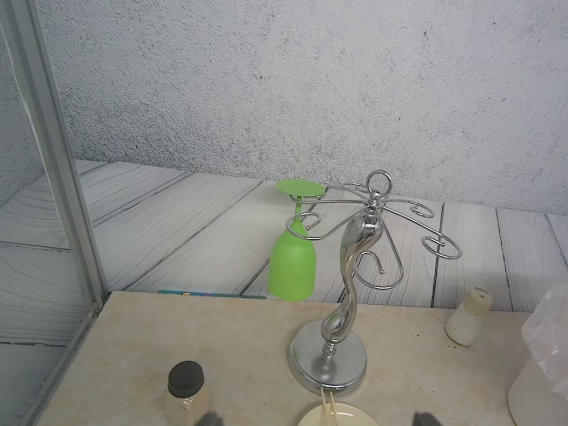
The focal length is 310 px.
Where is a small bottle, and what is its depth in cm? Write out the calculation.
Pixel: (188, 395)
Opposite edges: (164, 399), (209, 396)
Apparent span = √((209 - 164)² + (399 - 396)²) = 45 px
Physical span ≈ 5.6 cm
Depth = focal length · physical span / apparent span = 310 · 5.6 / 45 = 38.6 cm
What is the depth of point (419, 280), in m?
0.719
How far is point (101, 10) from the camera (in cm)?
42.1
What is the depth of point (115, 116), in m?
0.488
